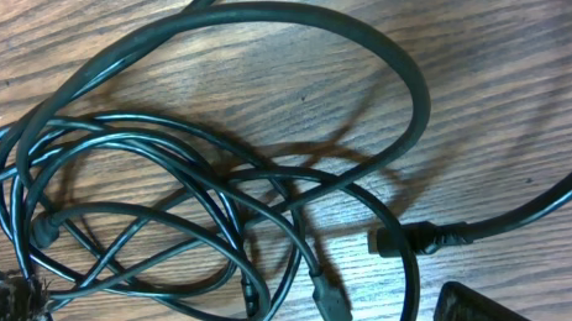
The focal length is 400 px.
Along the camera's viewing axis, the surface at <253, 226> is 173 mm out.
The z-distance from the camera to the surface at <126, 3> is 138 mm.
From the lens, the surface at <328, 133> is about 151 mm away.
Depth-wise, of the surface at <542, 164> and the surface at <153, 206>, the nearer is the surface at <542, 164>.
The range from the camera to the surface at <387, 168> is 153 mm.
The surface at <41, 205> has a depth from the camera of 181 mm.
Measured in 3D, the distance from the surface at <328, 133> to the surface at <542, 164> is 72 mm.
